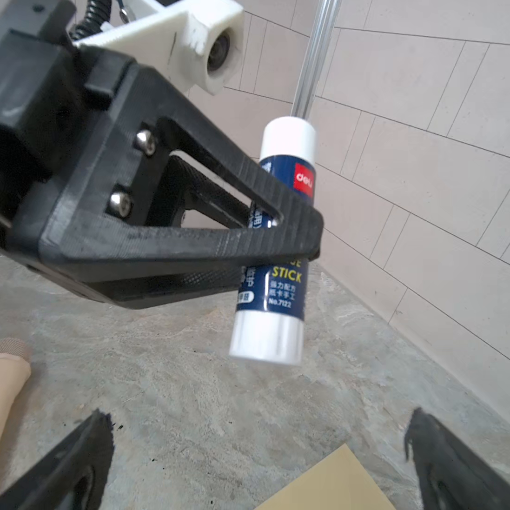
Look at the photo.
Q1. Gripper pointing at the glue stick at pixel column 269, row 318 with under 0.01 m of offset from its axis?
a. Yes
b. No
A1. b.

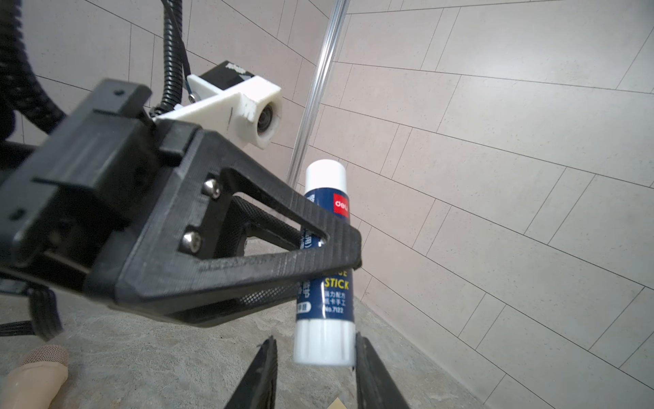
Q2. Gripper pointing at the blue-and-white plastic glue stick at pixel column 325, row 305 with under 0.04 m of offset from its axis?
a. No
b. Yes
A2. b.

